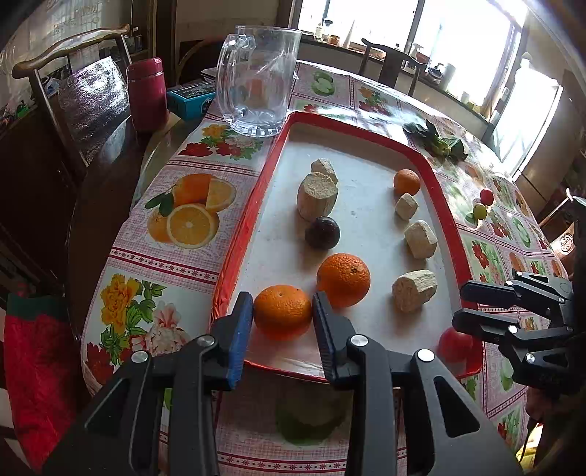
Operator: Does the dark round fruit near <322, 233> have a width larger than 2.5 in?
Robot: no
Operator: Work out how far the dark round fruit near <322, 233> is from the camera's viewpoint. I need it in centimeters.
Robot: 16.4 cm
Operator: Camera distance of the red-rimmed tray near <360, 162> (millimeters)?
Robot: 269 mm
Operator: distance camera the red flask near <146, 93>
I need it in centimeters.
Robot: 26.1 cm
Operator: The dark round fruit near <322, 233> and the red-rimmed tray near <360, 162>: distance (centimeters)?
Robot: 16.0 cm
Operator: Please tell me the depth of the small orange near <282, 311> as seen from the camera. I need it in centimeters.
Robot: 10.9 cm
